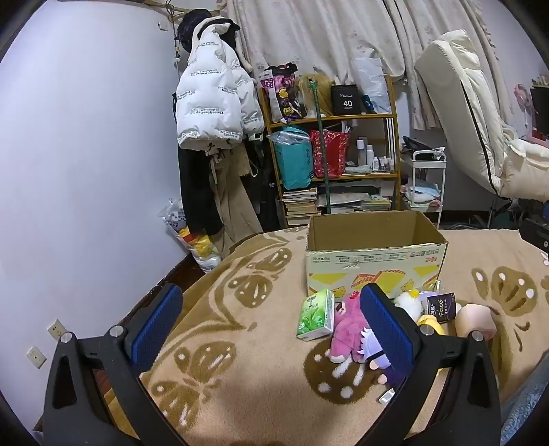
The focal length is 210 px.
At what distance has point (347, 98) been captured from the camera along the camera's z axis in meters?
0.885

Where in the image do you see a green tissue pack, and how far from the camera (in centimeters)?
(315, 315), 28.7 centimeters

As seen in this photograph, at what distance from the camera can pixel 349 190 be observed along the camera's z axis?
1.150 m

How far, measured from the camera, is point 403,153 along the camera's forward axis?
2.876 feet

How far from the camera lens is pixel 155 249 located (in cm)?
106.4

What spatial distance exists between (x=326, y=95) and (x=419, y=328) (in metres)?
1.150

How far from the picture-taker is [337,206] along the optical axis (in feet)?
3.816

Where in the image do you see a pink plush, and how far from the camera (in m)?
(346, 329), 0.254 m

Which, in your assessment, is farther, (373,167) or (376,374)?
(373,167)

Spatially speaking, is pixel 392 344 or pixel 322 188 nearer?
pixel 392 344

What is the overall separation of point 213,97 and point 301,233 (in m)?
0.638

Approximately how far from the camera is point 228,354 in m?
0.297

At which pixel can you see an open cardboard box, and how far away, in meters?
(374, 260), 0.296 meters

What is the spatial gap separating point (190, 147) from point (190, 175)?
0.234 meters

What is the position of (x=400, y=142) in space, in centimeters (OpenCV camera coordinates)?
(80.5, -51.2, 107.4)

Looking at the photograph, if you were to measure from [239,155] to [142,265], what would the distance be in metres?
0.810

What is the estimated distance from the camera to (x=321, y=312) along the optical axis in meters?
0.285

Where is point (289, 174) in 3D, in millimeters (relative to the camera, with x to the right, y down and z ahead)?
(93, -259, 1090)

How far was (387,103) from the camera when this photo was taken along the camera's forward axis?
832 millimetres

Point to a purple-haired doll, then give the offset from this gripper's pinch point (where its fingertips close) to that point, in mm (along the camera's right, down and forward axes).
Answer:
(372, 353), offset (131, 133, 83)
